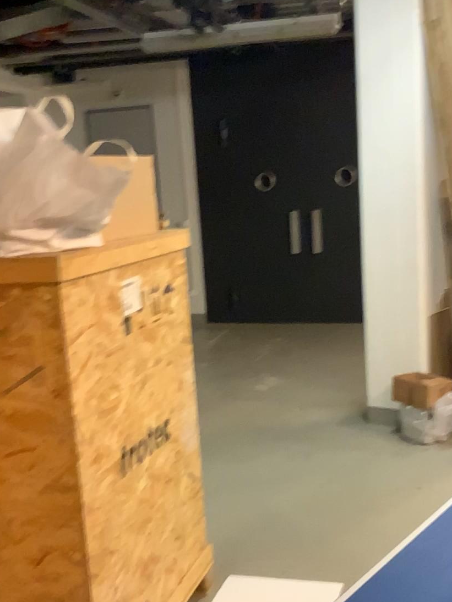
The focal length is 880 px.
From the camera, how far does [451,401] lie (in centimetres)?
486

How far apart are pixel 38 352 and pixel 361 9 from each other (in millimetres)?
3513

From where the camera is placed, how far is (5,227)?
226cm

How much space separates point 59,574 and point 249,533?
1628 mm

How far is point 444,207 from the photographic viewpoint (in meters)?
4.93

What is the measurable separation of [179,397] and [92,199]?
105 centimetres

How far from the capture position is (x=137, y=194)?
2.86m

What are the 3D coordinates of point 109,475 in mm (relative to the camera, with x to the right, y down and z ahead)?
(-341, 511, 2562)

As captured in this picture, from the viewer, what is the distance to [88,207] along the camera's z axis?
226cm

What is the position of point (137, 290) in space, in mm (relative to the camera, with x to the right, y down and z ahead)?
(-282, -34, 2846)

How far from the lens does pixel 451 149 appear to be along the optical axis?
4862mm

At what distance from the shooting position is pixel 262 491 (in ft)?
14.3

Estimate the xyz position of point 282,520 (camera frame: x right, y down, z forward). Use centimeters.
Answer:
(26, 101, 398)

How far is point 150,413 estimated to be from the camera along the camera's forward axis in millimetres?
2893

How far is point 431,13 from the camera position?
4.91 metres
